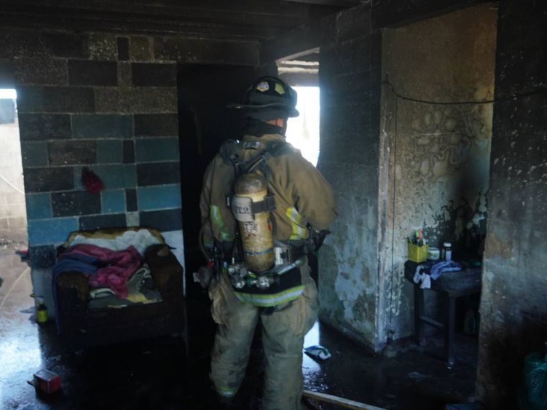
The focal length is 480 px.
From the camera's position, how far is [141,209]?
15.7ft

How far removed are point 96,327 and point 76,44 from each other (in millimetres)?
2518

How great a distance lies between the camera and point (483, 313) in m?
2.80

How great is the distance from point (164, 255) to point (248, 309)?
5.20 feet

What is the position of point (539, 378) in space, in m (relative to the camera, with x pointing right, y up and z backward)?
(1.11, -0.73, -2.10)

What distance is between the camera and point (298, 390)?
9.26ft

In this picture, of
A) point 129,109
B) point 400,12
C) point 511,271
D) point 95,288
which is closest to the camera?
point 511,271

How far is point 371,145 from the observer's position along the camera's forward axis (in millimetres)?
3614

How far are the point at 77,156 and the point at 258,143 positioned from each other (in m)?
2.44

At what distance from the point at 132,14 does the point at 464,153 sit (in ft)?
9.38

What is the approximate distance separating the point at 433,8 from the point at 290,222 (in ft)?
5.16

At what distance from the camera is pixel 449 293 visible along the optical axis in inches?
136

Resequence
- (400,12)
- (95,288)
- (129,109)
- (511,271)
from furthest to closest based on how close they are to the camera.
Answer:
(129,109), (95,288), (400,12), (511,271)

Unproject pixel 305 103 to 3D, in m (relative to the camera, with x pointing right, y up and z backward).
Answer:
(0.71, 2.28, -10.93)

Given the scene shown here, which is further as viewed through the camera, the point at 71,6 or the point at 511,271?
the point at 71,6

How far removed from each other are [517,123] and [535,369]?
3.88 ft

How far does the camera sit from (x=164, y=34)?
452 centimetres

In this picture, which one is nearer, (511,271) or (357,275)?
(511,271)

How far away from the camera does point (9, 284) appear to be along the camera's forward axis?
5.65 m

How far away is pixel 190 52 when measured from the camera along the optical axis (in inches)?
186

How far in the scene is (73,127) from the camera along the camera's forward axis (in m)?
4.38

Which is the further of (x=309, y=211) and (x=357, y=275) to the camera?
(x=357, y=275)

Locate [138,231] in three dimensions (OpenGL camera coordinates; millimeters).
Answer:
(-1298, -253, -4577)
